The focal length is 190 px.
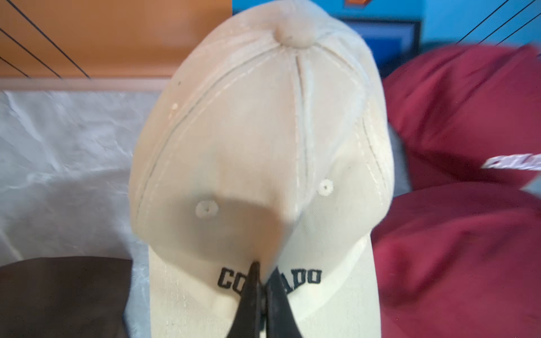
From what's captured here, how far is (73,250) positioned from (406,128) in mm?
411

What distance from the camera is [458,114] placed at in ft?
0.680

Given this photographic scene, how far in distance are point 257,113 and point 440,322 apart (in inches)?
8.25

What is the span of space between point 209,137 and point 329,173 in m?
0.061

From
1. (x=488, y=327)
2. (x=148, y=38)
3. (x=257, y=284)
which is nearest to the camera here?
(x=257, y=284)

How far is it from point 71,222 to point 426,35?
0.485 metres

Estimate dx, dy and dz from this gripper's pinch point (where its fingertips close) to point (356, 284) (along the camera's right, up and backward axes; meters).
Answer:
(0.067, -0.030, -0.042)

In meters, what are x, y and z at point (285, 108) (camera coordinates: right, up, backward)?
(0.008, 0.022, -0.075)

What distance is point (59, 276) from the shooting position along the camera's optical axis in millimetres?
131

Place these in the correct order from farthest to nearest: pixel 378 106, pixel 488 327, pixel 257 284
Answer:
pixel 488 327 → pixel 378 106 → pixel 257 284

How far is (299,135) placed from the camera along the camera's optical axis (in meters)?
0.076

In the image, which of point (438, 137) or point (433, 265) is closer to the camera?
point (433, 265)

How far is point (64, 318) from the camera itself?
12.9cm

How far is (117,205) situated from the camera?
0.688ft

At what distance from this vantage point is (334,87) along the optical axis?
0.080 metres

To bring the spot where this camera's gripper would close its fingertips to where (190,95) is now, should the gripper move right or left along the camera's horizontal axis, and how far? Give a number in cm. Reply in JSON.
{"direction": "left", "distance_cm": 3.2}

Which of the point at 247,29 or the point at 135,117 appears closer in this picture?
the point at 247,29

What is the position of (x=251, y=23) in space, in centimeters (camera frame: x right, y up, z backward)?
(-0.6, 6.1, -8.6)

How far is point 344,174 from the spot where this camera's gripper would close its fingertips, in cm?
6.3

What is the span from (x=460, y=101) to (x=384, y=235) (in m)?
0.163

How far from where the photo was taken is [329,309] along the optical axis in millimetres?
134

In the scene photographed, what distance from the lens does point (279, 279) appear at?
3.25 inches

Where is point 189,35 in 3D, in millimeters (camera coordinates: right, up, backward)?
(-88, 143, -222)

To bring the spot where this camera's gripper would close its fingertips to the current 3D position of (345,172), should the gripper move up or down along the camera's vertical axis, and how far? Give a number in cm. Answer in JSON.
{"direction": "up", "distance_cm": 4.7}

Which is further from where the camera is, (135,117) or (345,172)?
(135,117)

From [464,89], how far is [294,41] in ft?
0.798

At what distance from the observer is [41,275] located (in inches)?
4.92
